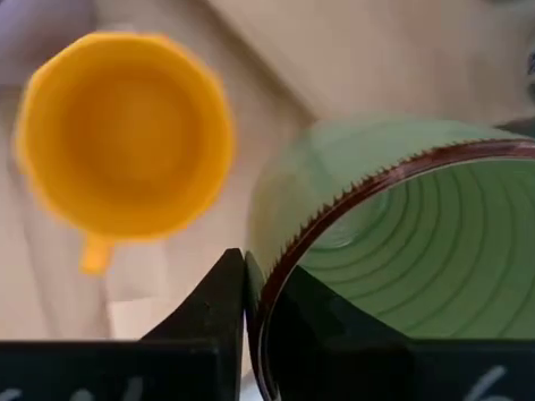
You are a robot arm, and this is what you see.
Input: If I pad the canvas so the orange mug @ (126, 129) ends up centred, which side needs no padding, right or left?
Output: right
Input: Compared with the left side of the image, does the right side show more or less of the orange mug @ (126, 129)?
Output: less
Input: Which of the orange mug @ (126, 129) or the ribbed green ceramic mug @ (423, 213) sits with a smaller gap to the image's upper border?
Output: the orange mug
